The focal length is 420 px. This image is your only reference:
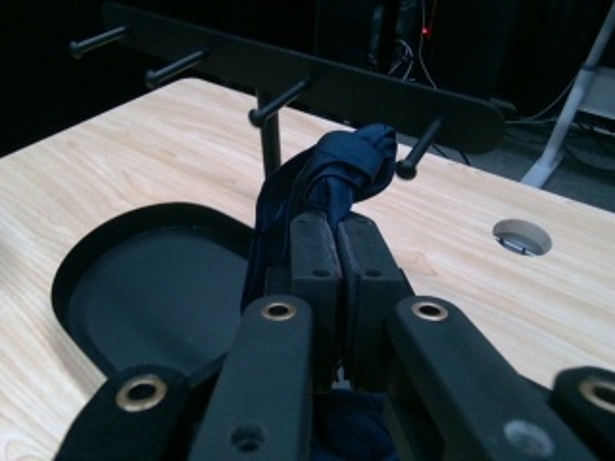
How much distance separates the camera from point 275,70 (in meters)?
0.209

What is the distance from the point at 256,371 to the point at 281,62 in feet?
0.588

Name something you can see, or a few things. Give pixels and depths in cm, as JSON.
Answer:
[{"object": "black rack", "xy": [341, 81], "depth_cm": 19.3}, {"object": "dark blue cloth", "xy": [331, 175], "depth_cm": 11.4}]

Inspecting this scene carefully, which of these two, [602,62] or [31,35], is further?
[602,62]

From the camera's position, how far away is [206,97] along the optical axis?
24.43 inches

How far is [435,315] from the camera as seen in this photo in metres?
0.072

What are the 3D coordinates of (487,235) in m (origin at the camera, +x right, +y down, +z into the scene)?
(0.164, 0.004, 0.385)

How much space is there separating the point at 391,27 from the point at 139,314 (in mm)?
1653

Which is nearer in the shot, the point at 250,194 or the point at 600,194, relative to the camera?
the point at 250,194

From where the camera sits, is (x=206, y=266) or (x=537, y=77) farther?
(x=537, y=77)

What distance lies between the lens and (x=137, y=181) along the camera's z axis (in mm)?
460

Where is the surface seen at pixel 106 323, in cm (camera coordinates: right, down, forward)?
(-15.4, 7.1, 31.5)

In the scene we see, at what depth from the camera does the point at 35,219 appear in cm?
41.2

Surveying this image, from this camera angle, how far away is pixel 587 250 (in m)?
0.369

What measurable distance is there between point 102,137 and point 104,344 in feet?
1.091

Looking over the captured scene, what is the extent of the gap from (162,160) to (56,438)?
0.319m

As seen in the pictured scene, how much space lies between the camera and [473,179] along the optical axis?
44.9 cm

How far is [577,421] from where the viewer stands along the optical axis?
0.054m
